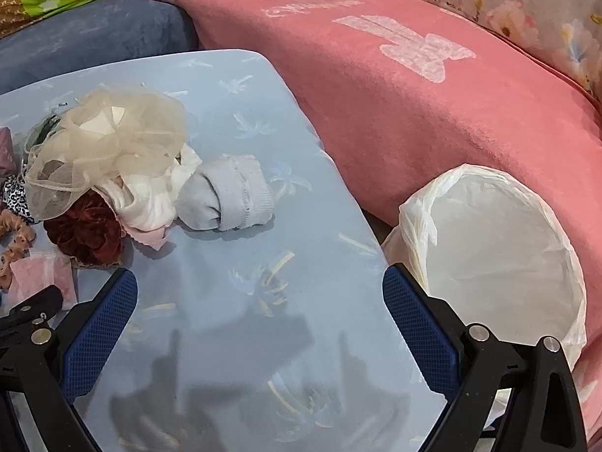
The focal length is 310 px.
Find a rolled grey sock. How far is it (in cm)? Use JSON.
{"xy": [226, 201], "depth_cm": 19.9}
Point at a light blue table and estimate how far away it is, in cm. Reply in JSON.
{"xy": [240, 348], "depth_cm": 16.8}
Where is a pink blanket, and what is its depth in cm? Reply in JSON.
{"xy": [407, 78], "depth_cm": 34.4}
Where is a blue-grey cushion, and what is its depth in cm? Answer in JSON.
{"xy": [78, 39], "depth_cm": 53.3}
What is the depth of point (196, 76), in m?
0.378
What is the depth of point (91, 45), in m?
0.540
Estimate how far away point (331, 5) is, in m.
0.533
